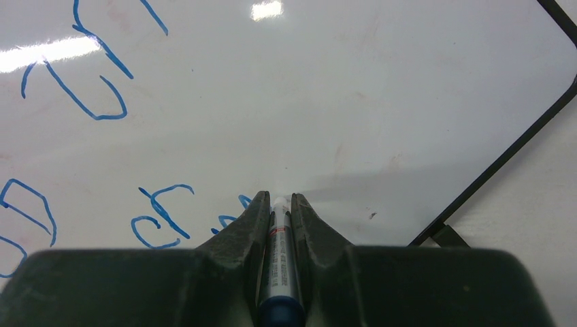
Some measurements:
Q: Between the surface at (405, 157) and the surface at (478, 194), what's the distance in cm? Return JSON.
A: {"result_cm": 5.6}
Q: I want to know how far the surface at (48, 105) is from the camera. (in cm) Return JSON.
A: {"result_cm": 16.9}
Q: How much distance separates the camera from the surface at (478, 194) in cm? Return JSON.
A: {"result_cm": 18.7}
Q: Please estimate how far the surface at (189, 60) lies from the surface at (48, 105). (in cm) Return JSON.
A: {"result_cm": 8.7}
